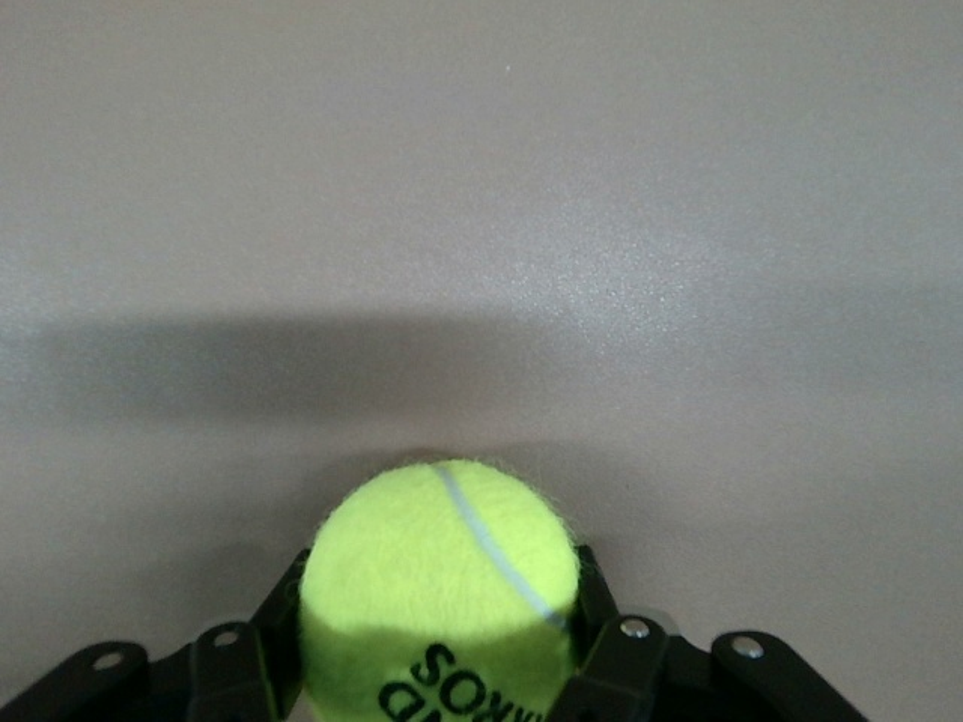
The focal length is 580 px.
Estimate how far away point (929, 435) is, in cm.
17.2
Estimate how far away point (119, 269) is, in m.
0.162
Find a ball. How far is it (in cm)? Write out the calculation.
Pixel: (440, 582)
Edge pixels: (300, 591), (577, 591)
Span in pixels = 577 - 300 = 277 px
Physical span ≈ 6.1 cm
Distance = focal length * physical span / span in pixels = 580 * 6.1 / 277 = 12.8 cm
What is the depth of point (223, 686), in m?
0.094
